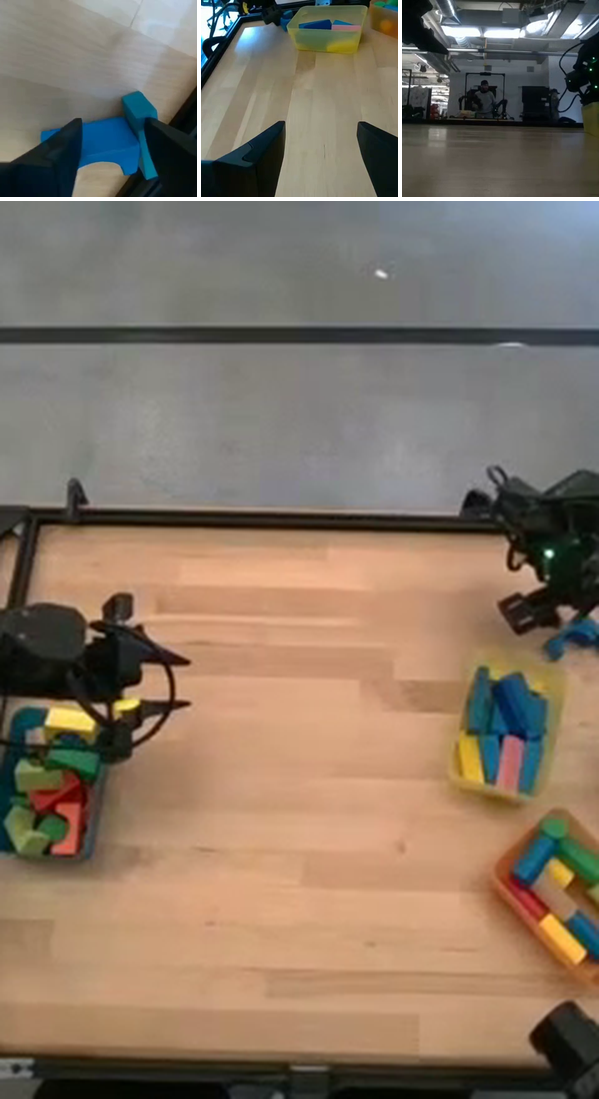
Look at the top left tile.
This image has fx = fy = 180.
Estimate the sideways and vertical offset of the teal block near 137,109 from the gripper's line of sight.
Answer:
0.7 inches to the right, 0.4 inches up
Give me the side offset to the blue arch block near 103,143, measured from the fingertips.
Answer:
0.2 inches to the left
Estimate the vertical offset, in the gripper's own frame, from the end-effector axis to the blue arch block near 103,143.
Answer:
0.4 inches down
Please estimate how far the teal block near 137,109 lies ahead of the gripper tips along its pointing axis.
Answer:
0.2 inches
